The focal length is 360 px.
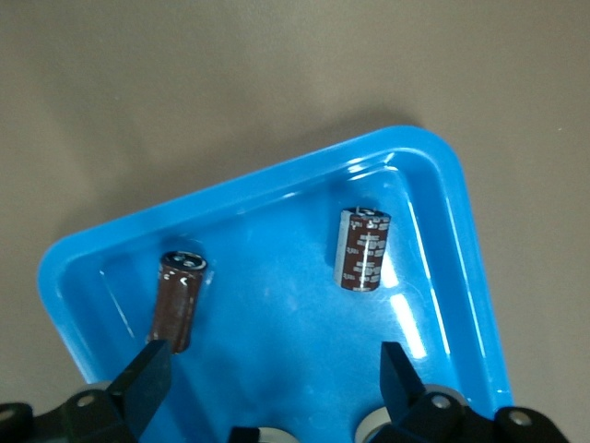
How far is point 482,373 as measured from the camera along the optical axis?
0.230m

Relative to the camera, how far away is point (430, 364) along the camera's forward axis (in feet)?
0.849

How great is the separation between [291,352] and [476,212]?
0.520 ft

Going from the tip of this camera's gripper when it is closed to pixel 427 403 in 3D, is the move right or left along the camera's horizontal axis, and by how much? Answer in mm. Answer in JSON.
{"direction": "right", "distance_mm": 48}

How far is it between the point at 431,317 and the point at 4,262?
0.987 ft

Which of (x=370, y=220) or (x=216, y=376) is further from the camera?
(x=216, y=376)

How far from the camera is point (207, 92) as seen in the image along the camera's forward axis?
21.7 centimetres

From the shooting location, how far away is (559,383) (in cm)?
26.4

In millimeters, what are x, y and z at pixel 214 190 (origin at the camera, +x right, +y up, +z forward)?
(-46, 19, 199)

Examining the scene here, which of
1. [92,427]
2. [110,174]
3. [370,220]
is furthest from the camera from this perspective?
[110,174]

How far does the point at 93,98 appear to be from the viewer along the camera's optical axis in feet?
0.718

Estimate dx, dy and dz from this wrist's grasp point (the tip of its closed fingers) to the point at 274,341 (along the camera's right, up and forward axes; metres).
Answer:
(-0.007, -0.020, 0.091)

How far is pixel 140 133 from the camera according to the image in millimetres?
224

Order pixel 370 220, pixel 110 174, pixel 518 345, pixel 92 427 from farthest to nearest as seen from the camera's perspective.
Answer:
pixel 518 345, pixel 110 174, pixel 370 220, pixel 92 427

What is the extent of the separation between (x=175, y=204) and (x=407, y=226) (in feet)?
0.474

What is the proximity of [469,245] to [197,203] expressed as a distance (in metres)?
0.157

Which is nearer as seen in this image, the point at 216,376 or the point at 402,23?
the point at 402,23

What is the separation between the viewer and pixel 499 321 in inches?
9.92

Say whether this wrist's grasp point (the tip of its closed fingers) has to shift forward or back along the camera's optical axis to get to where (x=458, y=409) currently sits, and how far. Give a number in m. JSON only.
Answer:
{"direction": "back", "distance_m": 0.063}

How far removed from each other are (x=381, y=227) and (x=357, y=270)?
29 millimetres

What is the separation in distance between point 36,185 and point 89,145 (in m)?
0.047

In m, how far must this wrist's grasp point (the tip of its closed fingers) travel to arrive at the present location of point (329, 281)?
0.089

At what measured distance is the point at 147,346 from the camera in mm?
141

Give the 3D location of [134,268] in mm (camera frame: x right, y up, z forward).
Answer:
(-111, -29, 242)

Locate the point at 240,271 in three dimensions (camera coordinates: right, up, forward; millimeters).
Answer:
(-39, -31, 242)

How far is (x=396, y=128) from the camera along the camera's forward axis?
0.189 m

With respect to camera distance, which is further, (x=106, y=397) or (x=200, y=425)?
(x=200, y=425)
